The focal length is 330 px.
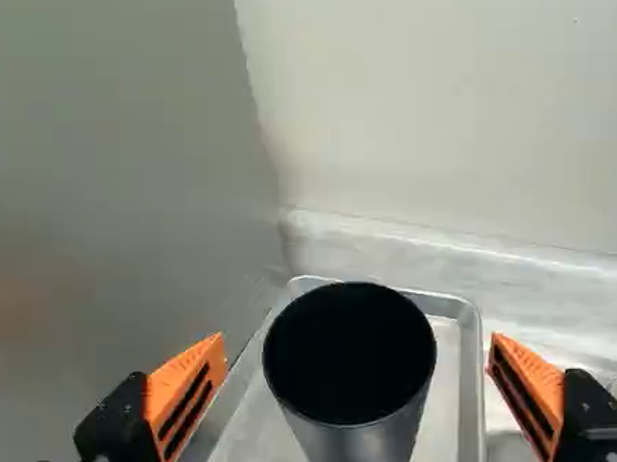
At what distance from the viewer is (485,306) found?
0.35 metres

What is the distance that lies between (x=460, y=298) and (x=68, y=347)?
1.137 ft

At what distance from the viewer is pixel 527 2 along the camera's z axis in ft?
0.79

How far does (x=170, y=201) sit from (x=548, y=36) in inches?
11.85

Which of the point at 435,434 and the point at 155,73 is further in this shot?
the point at 435,434

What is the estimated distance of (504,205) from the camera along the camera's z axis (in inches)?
12.55

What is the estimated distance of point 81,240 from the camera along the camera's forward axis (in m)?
0.19

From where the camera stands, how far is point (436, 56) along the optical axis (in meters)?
0.28

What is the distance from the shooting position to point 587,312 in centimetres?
30.7

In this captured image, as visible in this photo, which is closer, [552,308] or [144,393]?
[144,393]

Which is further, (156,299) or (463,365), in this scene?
(463,365)

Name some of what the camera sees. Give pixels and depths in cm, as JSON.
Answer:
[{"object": "metal tray", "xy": [470, 459], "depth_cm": 24.2}, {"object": "wall", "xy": [521, 84], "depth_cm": 26.6}, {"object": "dark metallic cup", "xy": [371, 454], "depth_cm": 15.2}]

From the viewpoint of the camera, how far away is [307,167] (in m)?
0.40

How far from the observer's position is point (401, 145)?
1.101ft

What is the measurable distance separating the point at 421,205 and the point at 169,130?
24.8cm

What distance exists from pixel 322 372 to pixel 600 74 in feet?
1.01

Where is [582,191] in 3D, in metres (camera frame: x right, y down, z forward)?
(0.254, -0.038, 0.281)

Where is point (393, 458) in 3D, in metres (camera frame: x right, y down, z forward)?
(0.046, 0.124, 0.165)
